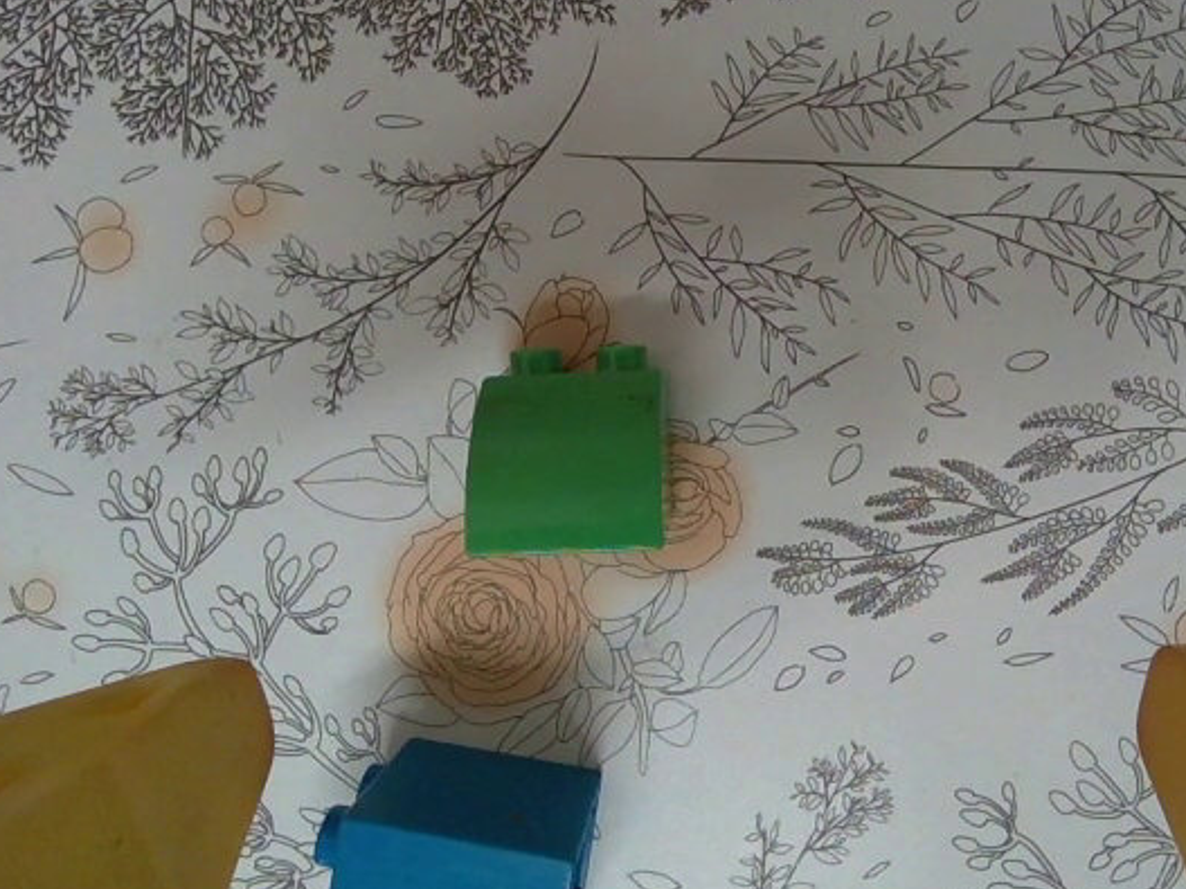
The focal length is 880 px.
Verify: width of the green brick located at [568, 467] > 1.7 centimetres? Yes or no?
Yes.

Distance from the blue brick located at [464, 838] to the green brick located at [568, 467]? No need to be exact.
Approximately 6 centimetres.

